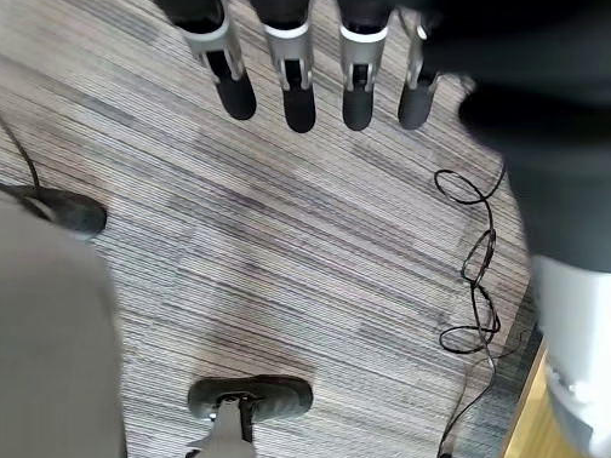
Q: How far back from the lens is point <314, 223> in inches? Tell me briefly.
A: Close to 25 inches.
Q: Camera distance of point <371, 384> in inches? Tell me briefly.
A: 26 inches or so.
Q: Which of point <540, 422> and point <487, 434> is at the greater distance from the camera? Answer in a sentence.
A: I think point <487, 434>.
Q: If you stretched a string from point <119, 118> straight to point <410, 181>, how long would it be in inches? Tell me briefly.
A: Around 18 inches, point to point.
Q: Please determine how far apart point <540, 422> and point <487, 434> are. [inches] Answer in a sentence.
A: It's about 6 inches.
Q: Determine whether point <119, 118> or point <415, 377> is closer to the camera. Tell me briefly.
A: Point <119, 118>, I think.
Q: How far from the camera would you say point <410, 181> is in inches? Tell me briefly.
A: Somewhere near 26 inches.
